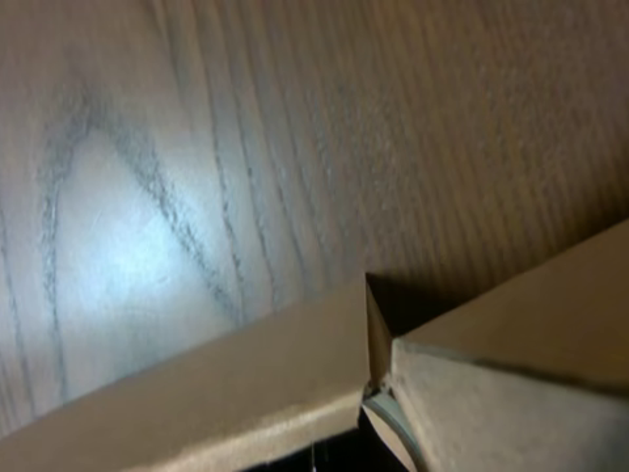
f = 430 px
the point at column 351, row 243 depth estimate	144mm.
depth of the point at column 528, row 24	136mm.
3D distance between the point at column 232, row 134 and the point at column 328, row 181	37mm.
depth of the point at column 471, row 93	138mm.
Distance (the point at column 351, row 243, the point at column 471, row 93)	62mm.
the point at column 595, row 114 to the point at column 528, row 24 straight line	36mm.
lens-to-point at column 232, row 134 distance	148mm.
